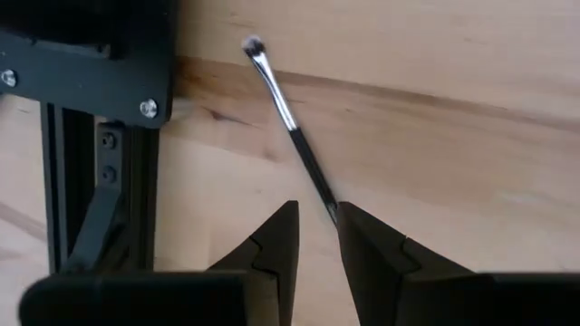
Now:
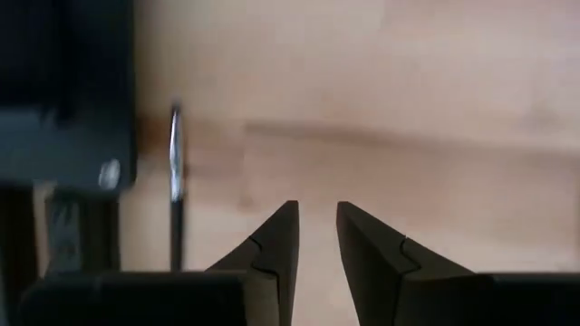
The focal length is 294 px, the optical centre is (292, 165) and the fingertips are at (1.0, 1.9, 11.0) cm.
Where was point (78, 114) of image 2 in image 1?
[127, 53]
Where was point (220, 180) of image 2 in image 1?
[250, 128]
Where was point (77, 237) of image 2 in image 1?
[120, 164]
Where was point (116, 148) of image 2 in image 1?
[155, 89]
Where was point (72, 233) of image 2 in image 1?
[116, 160]
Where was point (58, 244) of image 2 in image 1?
[103, 168]
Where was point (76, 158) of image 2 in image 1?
[121, 95]
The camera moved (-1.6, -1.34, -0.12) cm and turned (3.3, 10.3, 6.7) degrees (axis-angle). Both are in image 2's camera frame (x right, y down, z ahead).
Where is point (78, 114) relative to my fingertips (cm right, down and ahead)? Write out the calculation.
Same point in image 1: (127, 53)
Lens distortion: small
With the camera's turn undone = (127, 53) rotated by (-3.3, -10.3, -6.7) degrees = (40, 84)
Parallax in x = 40 - 78 = -38 px
Pixels from centre = 40 - 292 = -252 px
Depth = (focal length · move right - pixels from centre · move ahead) / parallax = (294 · (-1.6) - (-252) · (-0.12)) / (-38) = (-470.4 - 30.24) / (-38) = -500.64 / (-38) = 13.2 cm
Right of the camera = (x - centre x) · depth / focal length = (78 - 292) · 13.2 / 294 = -9.6 cm
Down from the camera = (y - centre y) · depth / focal length = (114 - 165) · 13.2 / 294 = -2.3 cm
From the fingertips = (right, down, depth) - fingertips = (-9.6, -2.3, 13.2) - (1.0, 1.9, 11.0) = (-10.6, -4.2, 2.2) cm
Between the fingers? no
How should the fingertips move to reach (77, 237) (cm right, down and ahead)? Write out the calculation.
Same point in image 1: (120, 164)
Lens distortion: small
With the camera's turn undone = (120, 164) rotated by (-3.3, -10.3, -6.7) degrees = (41, 208)
Parallax in x = 41 - 77 = -36 px
Pixels from centre = 41 - 292 = -251 px
Depth = (focal length · move right - pixels from centre · move ahead) / parallax = (294 · (-1.6) - (-251) · (-0.12)) / (-36) = (-470.4 - 30.12) / (-36) = -500.52 / (-36) = 13.9 cm
Right of the camera ≈ -10.3 cm
Down from the camera ≈ 3.5 cm
From the fingertips = (right, down, depth) - fingertips = (-10.3, 3.5, 13.9) - (1.0, 1.9, 11.0) = (-11.3, 1.6, 2.9) cm
Between the fingers? no
